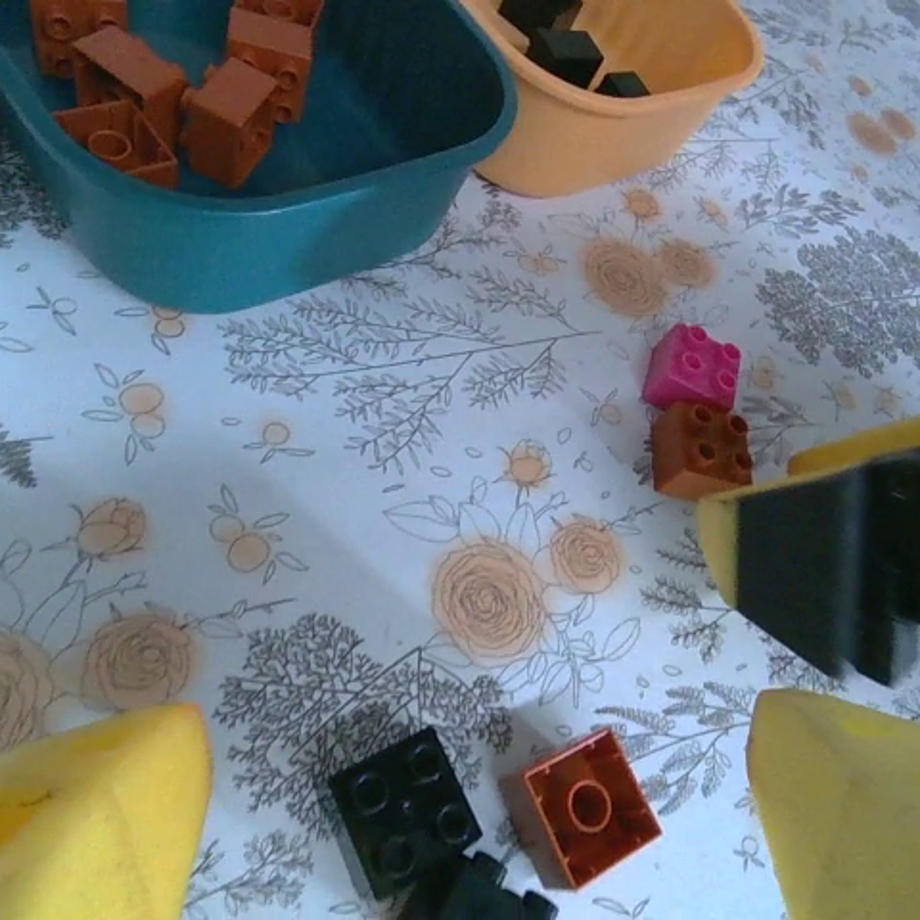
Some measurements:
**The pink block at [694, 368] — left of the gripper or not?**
No.

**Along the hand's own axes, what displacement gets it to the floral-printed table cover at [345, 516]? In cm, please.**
Using the gripper's own axes, the move from the fingertips to the floral-printed table cover at [345, 516] is 4.1 cm left, 5.0 cm down and 14.0 cm forward.

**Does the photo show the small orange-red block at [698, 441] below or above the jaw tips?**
The small orange-red block at [698, 441] appears above the jaw tips in the photo.

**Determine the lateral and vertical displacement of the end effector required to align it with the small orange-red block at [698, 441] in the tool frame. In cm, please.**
The in-plane displacement from the gripper axis to the small orange-red block at [698, 441] amounts to 8.4 cm right and 4.3 cm down.

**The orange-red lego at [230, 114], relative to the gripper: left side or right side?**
Left!

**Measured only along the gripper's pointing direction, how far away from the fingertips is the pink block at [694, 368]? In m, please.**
0.216 m forward.

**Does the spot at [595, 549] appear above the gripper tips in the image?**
Yes.

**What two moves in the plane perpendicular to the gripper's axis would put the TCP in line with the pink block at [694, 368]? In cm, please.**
The in-plane displacement from the gripper axis to the pink block at [694, 368] amounts to 9.0 cm right and 2.5 cm down.

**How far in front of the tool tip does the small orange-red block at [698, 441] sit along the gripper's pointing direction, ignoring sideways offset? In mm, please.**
I'd say 184 mm.

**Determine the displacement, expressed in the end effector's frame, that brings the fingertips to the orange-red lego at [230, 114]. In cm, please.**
Measured from the fingertips in the gripper's own frame, the orange-red lego at [230, 114] lies 8.4 cm left, 6.8 cm up and 21.5 cm forward.

